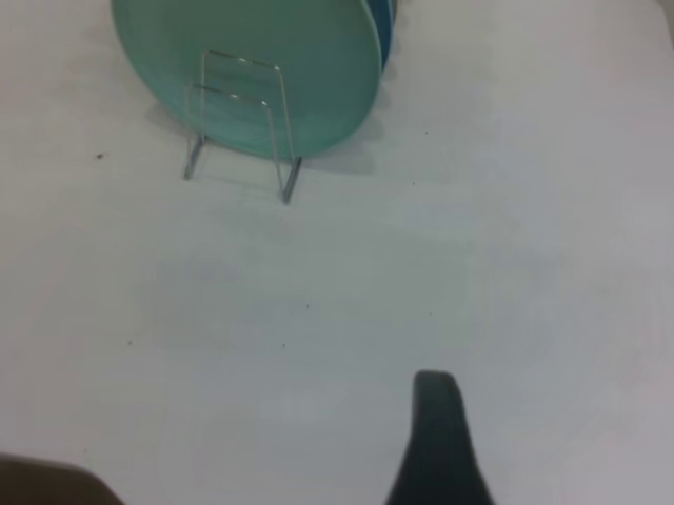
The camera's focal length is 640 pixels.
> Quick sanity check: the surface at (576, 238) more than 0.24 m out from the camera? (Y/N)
Y
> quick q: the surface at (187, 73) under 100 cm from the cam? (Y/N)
Y
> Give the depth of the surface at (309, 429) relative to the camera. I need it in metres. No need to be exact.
It's 0.43 m away.
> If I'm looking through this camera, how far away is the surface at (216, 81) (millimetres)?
I'd say 513 mm.
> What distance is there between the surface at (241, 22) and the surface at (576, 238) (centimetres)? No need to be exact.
My estimate is 31 cm.
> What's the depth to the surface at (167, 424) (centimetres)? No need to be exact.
Around 42 cm.
